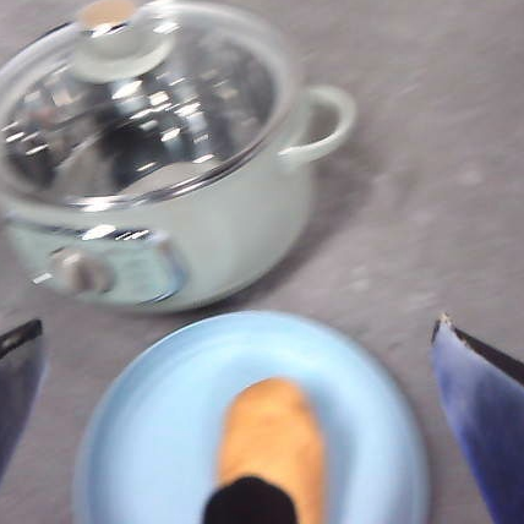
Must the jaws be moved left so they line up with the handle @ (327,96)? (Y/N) N
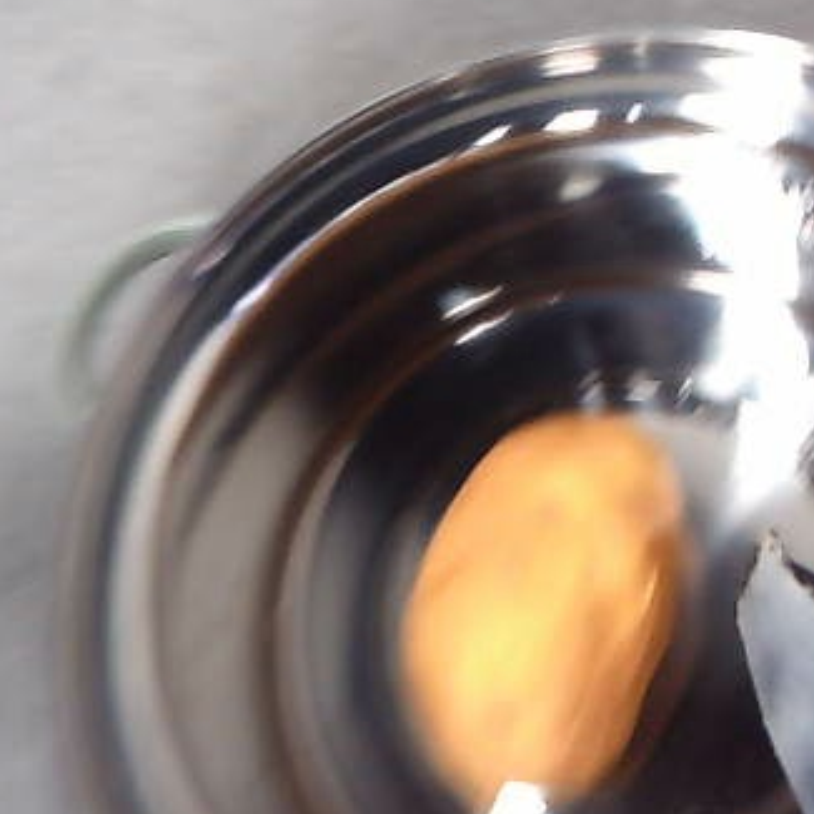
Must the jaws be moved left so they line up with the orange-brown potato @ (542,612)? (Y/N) N
